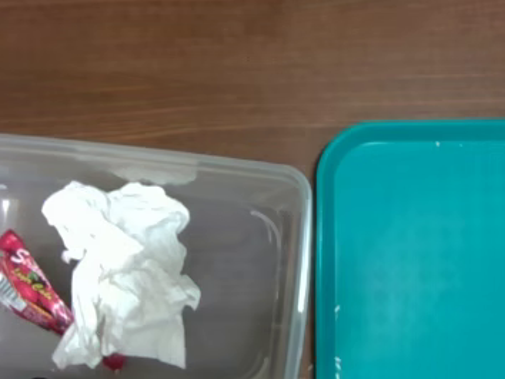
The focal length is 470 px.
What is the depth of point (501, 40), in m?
0.403
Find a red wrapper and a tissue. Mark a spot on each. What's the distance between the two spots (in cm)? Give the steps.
Red wrapper: pixel (17, 288), depth ≈ 35.3 cm
Tissue: pixel (119, 225), depth ≈ 35.2 cm
Difference in the image plane ≈ 9.2 cm
Depth difference = 35.3 − 35.2 = 0.1 cm
Distance = √(difference in the image plane² + depth difference²) = √(9.2² + 0.1²) = 9.2 cm
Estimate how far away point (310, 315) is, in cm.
38.3
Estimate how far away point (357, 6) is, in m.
0.411
